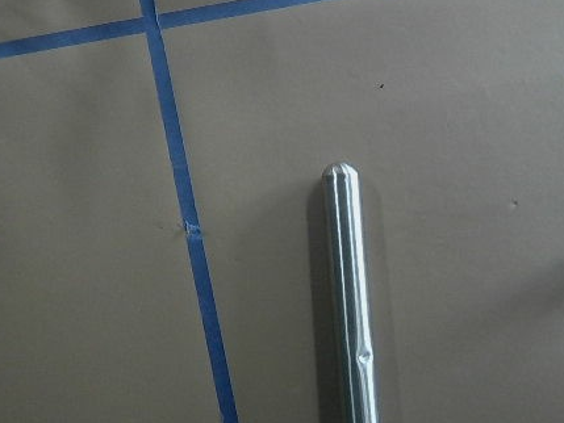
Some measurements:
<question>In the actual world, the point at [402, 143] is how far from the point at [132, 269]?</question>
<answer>Around 18.9 cm.</answer>
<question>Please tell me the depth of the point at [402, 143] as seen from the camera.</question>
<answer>39.1 cm or so.</answer>
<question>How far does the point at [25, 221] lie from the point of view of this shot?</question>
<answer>Around 39.0 cm.</answer>
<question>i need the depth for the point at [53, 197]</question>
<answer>The depth is 39.0 cm.</answer>
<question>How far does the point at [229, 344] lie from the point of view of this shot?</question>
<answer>I'd estimate 38.7 cm.</answer>
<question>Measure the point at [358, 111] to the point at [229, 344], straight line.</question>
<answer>roughly 17.0 cm</answer>
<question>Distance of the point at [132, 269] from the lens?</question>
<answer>Approximately 38.9 cm.</answer>
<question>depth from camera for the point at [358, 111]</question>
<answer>39.1 cm, roughly.</answer>
